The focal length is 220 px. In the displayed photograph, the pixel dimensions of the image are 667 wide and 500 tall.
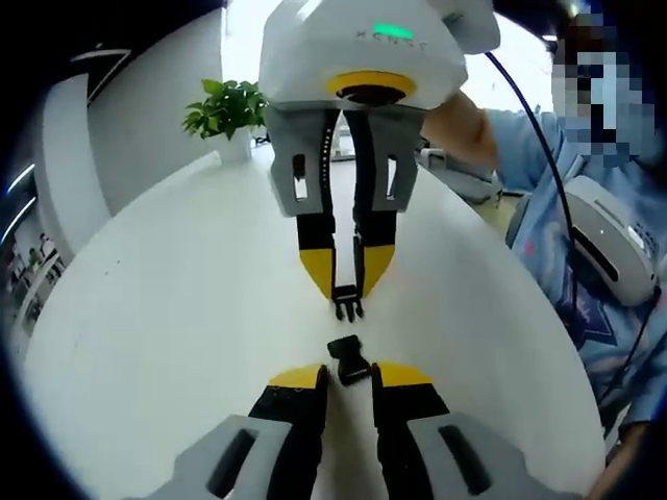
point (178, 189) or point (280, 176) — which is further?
point (178, 189)

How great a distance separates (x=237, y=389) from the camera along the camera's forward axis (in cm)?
10.8

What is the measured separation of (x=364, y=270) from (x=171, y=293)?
0.638 feet

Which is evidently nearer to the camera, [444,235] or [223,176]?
[444,235]

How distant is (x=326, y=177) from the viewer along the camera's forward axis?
111mm

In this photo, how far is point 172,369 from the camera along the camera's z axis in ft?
0.37

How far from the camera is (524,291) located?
5.86 inches

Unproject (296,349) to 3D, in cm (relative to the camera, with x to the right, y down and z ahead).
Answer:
(-3.0, 5.6, 13.1)

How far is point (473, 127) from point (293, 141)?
250 millimetres

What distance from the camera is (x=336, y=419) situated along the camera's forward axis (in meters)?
0.10

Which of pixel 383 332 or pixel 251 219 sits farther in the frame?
pixel 251 219

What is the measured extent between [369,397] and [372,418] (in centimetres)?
1.3

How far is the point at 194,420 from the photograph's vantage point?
8.6 cm

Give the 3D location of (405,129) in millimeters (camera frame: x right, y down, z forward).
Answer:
(33, -70, 99)

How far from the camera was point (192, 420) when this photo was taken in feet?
0.28

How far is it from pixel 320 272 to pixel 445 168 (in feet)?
5.18

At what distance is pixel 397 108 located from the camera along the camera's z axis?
0.09 metres
